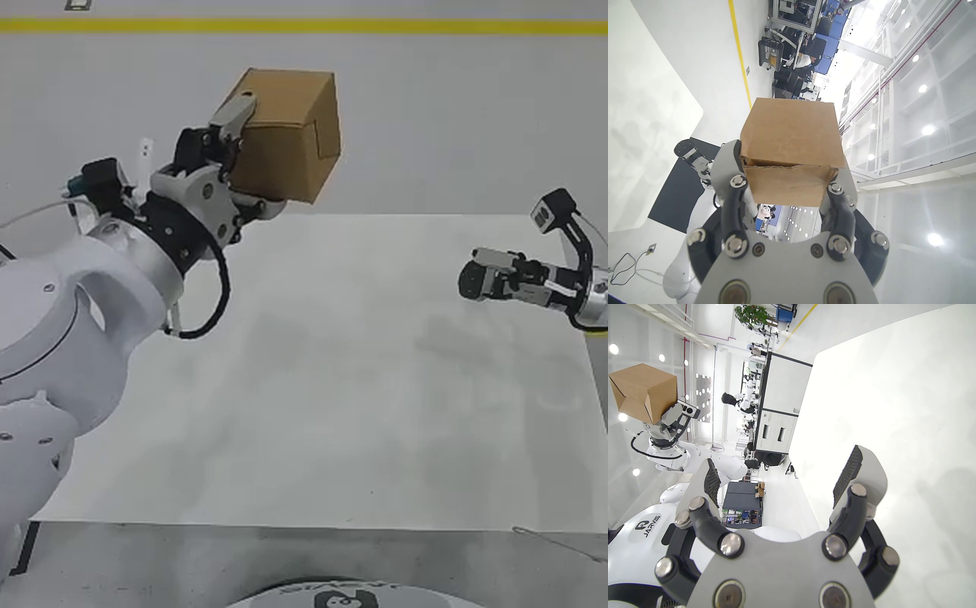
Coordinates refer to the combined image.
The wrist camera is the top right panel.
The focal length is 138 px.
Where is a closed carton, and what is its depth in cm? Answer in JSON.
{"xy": [792, 139], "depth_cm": 10.5}
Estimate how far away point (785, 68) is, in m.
3.99
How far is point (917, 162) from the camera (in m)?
4.91
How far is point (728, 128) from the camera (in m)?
2.53
